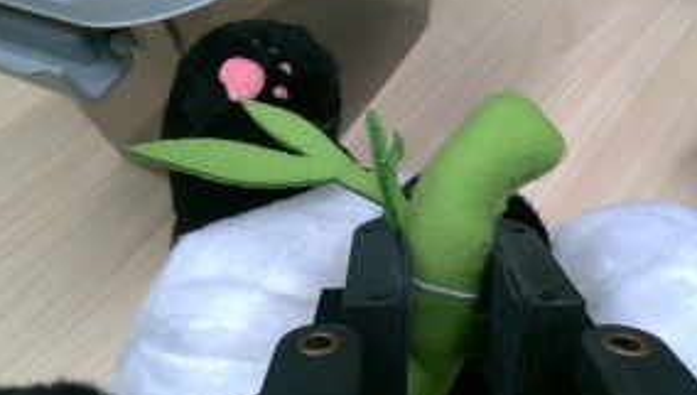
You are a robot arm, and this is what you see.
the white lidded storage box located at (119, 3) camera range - 17.0 cm
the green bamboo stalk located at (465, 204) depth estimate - 9.4 cm
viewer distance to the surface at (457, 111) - 30.4 cm
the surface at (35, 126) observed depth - 36.3 cm
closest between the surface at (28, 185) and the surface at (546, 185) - The surface at (546, 185)
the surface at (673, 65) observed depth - 29.9 cm
